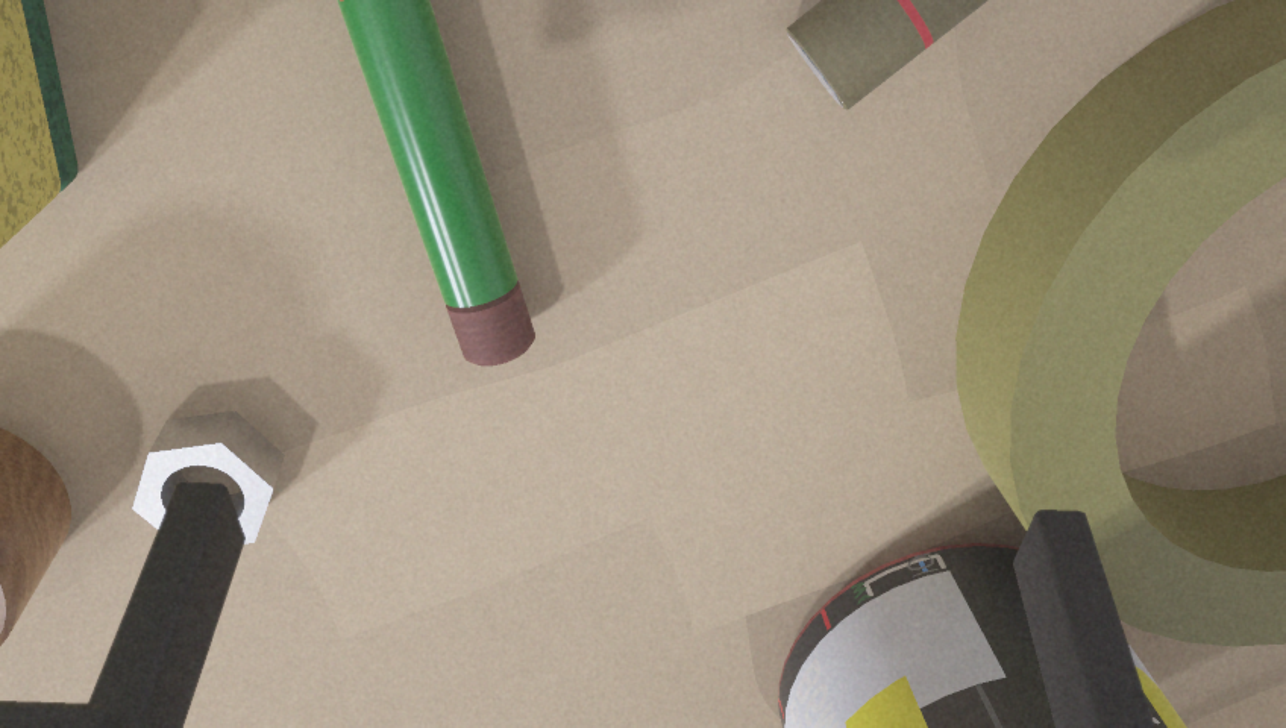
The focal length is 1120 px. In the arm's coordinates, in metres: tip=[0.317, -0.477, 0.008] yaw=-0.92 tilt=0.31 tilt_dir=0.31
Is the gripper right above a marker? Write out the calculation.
Marker: pixel (442, 175)
Going straight down, the gripper lands at: (593, 268)
Error right in the picture: about -0.022 m
Error up in the picture: about 0.019 m
Picture right, in the arm's axes = (cos(yaw), sin(yaw)) = (cos(-0.92), sin(-0.92)) = (0.606, -0.796)
Picture up, in the arm's axes = (-sin(yaw), cos(yaw)) = (0.796, 0.606)
Move = error right * picture right + error up * picture up = -0.022 * (0.606, -0.796) + 0.019 * (0.796, 0.606) = (0.002, 0.029) m
Goal = tip + move = (0.317, -0.477) + (0.002, 0.029) = (0.319, -0.448) m
Length of the move = sqrt(0.002^2 + 0.029^2) = 0.029 m
Lined up (within 0.02 m)? 0.029 >= 0.02, so no
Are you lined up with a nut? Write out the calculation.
Nut: pixel (213, 448)
Going straight down, the gripper lands at: (593, 268)
Error right in the picture: about -0.059 m
Error up in the picture: about -0.025 m
Picture right, in the arm's axes = (cos(yaw), sin(yaw)) = (cos(-0.92), sin(-0.92)) = (0.606, -0.796)
Picture up, in the arm's axes = (-sin(yaw), cos(yaw)) = (0.796, 0.606)
Move = error right * picture right + error up * picture up = -0.059 * (0.606, -0.796) + (-0.025) * (0.796, 0.606) = (-0.056, 0.032) m
Goal = tip + move = (0.317, -0.477) + (-0.056, 0.032) = (0.261, -0.445) m
Length of the move = sqrt((-0.056)^2 + 0.032^2) = 0.064 m
Lined up (within 0.02 m)? 0.064 >= 0.02, so no
